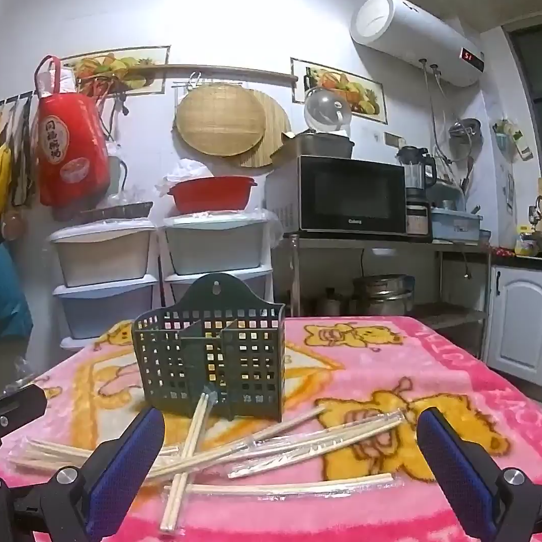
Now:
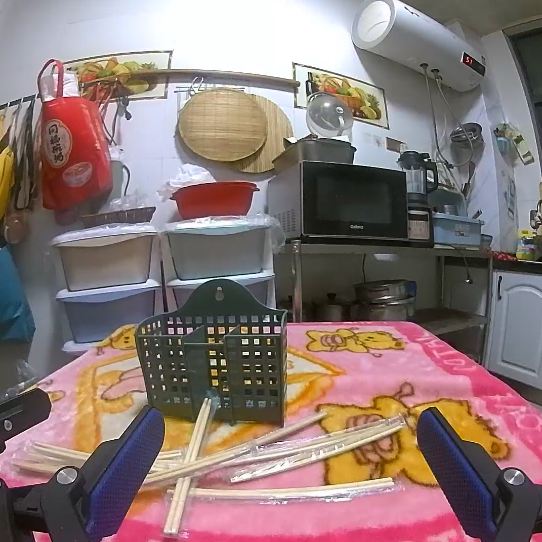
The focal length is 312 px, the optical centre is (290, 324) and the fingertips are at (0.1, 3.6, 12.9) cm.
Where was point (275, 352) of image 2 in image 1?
[273, 347]
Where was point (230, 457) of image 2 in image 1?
[228, 453]
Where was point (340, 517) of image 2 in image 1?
[339, 514]
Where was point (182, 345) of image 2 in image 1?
[179, 340]
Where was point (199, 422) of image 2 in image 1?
[196, 417]
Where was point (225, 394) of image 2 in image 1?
[222, 389]
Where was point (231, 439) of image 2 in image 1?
[229, 434]
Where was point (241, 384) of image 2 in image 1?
[239, 379]
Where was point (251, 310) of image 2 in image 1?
[248, 304]
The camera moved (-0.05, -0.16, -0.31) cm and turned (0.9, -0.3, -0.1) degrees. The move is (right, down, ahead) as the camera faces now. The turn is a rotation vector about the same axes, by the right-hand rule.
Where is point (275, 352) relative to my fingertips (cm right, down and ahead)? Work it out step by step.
Same point in image 1: (273, 347)
Lens distortion: small
Without the rotation = (273, 347) rotated by (-0.9, 0.3, 0.1) degrees = (275, 352)
Shift in x = 275 - 275 = 0 px, too small to triangulate
Depth by eye ≈ 32.2 cm
Right of the camera = (x - centre x) × depth / focal length = (275 - 290) × 32.2 / 312 = -1.5 cm
Down from the camera = (y - centre y) × depth / focal length = (352 - 324) × 32.2 / 312 = 2.9 cm
From the fingertips = (right, down, depth) - fingertips = (-1.5, 2.9, 32.2) - (0.1, 3.6, 12.9) = (-1.6, -0.7, 19.3) cm
Would the fingertips close on that exact spot? no
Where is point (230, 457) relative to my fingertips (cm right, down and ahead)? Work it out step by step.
Same point in image 1: (228, 453)
Lens distortion: too large to triangulate
Depth by eye ≈ 26.5 cm
Right of the camera ≈ -5.6 cm
Down from the camera ≈ 12.3 cm
From the fingertips = (right, down, depth) - fingertips = (-5.6, 12.3, 26.5) - (0.1, 3.6, 12.9) = (-5.7, 8.7, 13.6) cm
Would the fingertips close on that exact spot? no
